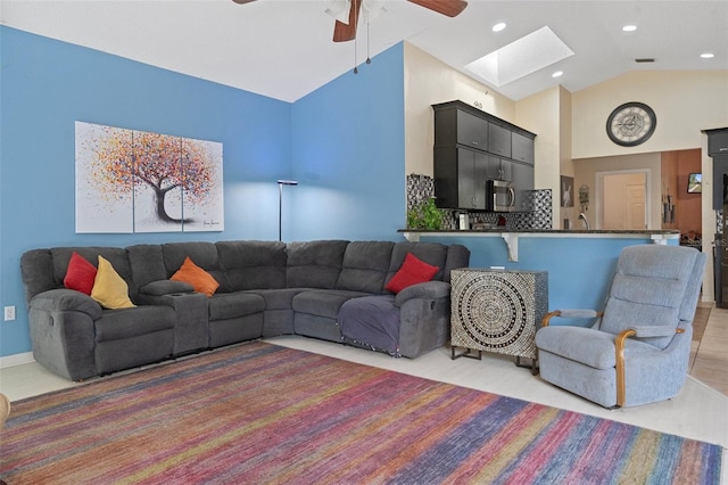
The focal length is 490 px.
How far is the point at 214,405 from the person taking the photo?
3.08 m

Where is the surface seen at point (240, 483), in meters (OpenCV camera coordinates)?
(-0.54, 1.06, 2.15)

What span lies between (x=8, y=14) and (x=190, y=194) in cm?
213

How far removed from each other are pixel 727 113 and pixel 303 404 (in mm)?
7099

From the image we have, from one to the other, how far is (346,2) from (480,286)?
7.58 feet

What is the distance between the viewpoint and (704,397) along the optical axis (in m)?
3.11

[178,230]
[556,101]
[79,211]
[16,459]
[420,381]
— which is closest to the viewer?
[16,459]

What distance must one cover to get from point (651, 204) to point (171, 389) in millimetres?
8093

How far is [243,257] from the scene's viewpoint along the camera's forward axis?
5312 mm

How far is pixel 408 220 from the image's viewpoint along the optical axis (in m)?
5.38

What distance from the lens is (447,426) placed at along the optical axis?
2.72 m

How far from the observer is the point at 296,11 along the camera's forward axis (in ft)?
14.6

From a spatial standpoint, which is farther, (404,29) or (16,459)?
(404,29)

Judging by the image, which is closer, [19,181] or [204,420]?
[204,420]

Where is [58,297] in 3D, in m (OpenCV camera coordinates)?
(-2.19, 0.39, 3.49)

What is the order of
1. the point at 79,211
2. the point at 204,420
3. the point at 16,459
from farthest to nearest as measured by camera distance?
the point at 79,211 → the point at 204,420 → the point at 16,459

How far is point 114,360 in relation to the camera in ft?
12.0

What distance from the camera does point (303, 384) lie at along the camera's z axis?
348 cm

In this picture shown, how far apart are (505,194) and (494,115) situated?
3.71ft

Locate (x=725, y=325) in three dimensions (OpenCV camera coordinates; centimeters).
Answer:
(392, 90, 530)

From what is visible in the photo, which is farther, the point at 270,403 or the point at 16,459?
the point at 270,403

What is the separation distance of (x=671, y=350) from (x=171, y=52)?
4855 millimetres

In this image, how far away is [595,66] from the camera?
6883 mm
